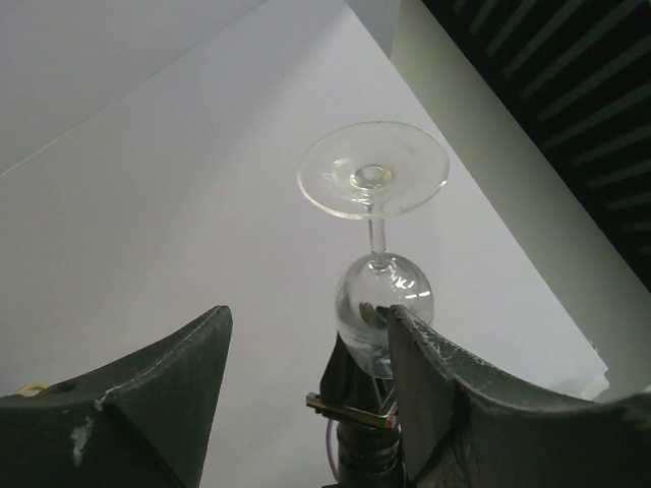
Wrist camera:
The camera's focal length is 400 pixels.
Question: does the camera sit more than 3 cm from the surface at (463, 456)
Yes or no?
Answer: yes

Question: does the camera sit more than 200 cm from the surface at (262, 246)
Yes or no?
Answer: no

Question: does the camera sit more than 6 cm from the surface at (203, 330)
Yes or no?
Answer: yes

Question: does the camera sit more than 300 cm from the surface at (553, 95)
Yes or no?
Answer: no

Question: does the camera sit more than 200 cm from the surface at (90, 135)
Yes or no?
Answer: no

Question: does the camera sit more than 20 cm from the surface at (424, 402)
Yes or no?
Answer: no

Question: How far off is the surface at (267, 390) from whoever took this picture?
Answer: 71.3 cm

